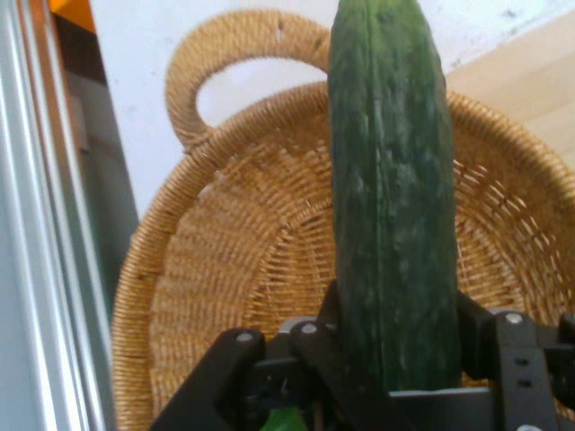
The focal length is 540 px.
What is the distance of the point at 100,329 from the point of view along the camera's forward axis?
55.9 cm

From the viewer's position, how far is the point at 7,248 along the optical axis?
0.573m

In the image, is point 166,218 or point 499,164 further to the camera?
point 166,218

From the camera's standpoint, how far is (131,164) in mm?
446

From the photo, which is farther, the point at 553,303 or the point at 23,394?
the point at 23,394

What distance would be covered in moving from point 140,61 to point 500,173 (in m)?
0.316

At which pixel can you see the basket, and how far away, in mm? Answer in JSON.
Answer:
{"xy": [225, 270], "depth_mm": 348}

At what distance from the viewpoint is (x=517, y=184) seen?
255 millimetres

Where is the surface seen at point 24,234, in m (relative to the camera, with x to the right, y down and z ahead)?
(-0.272, 0.021, 0.567)

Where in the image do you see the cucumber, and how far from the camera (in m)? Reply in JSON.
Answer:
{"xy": [391, 197], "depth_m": 0.139}

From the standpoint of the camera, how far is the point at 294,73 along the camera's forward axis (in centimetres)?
38.3

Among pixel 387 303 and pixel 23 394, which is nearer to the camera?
pixel 387 303

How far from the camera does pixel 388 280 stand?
0.457 feet

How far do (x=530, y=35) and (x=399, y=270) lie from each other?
22.1 centimetres

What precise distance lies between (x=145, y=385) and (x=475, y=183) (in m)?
0.216

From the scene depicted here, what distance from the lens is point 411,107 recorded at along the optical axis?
140mm

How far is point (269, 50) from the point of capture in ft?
0.786

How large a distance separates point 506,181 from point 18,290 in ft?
1.600

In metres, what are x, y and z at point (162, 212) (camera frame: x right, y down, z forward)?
(-0.072, -0.001, 0.309)
